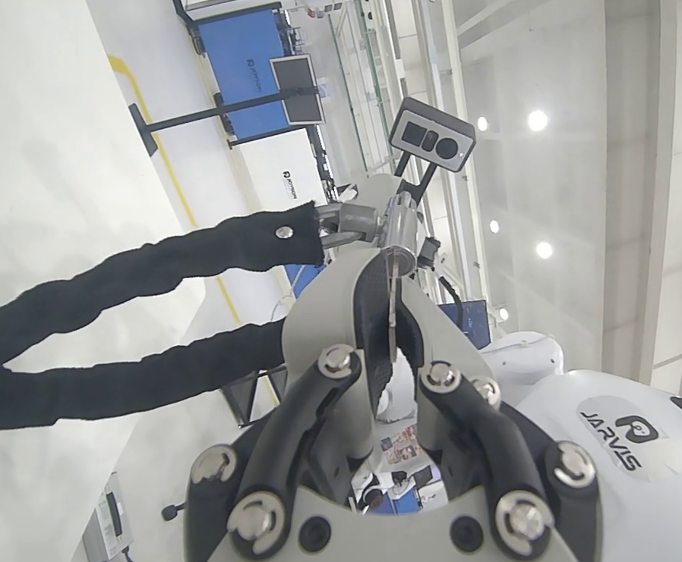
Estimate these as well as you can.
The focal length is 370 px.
> How far does the camera sit from the key at (393, 307)?
Maybe 0.4 ft.
> Tell me how far into the scene pixel (675, 508) sits, measured from the camera.
I'd estimate 0.8 ft.
> hey which is further back, pixel (142, 77) or pixel (633, 259)
Farther: pixel (633, 259)
> Give the depth of pixel (465, 215) relative to the camera.
The camera is 17.8 ft from pixel (465, 215).
> Pixel (181, 134) — depth?
Roughly 11.4 ft.
